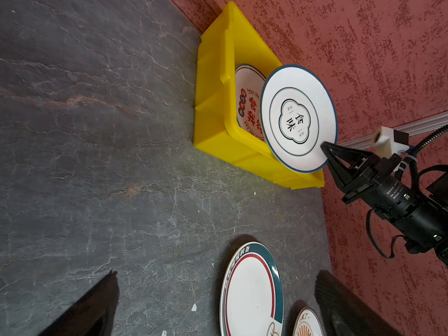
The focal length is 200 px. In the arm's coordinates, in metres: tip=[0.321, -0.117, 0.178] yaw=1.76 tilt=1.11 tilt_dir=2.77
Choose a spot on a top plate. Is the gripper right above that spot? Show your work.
Top plate: pixel (299, 124)
Spot straight below the gripper: (96, 268)
Offset right in the picture ~ 0.252 m
Offset up in the picture ~ 0.221 m
Picture right, in the arm's axes = (cos(yaw), sin(yaw)) = (cos(1.76), sin(1.76)) = (-0.188, 0.982)
Picture up, in the arm's axes = (-sin(yaw), cos(yaw)) = (-0.982, -0.188)
Move = offset right * picture right + offset up * picture up = 0.252 * (-0.188, 0.982) + 0.221 * (-0.982, -0.188) = (-0.264, 0.206) m
New position = tip + move = (0.321, -0.117) + (-0.264, 0.206) = (0.057, 0.089) m
Length of the move = sqrt((-0.264)**2 + 0.206**2) = 0.335 m
Lined up (within 0.02 m)? 0.335 >= 0.02, so no
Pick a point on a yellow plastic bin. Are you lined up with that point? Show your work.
Yellow plastic bin: pixel (232, 46)
Spot straight below the gripper: (96, 268)
Offset right in the picture ~ 0.098 m
Offset up in the picture ~ 0.294 m
Picture right, in the arm's axes = (cos(yaw), sin(yaw)) = (cos(1.76), sin(1.76)) = (-0.188, 0.982)
Picture up, in the arm's axes = (-sin(yaw), cos(yaw)) = (-0.982, -0.188)
Move = offset right * picture right + offset up * picture up = 0.098 * (-0.188, 0.982) + 0.294 * (-0.982, -0.188) = (-0.307, 0.041) m
New position = tip + move = (0.321, -0.117) + (-0.307, 0.041) = (0.014, -0.076) m
Length of the move = sqrt((-0.307)**2 + 0.041**2) = 0.310 m
Lined up (within 0.02 m)? 0.310 >= 0.02, so no
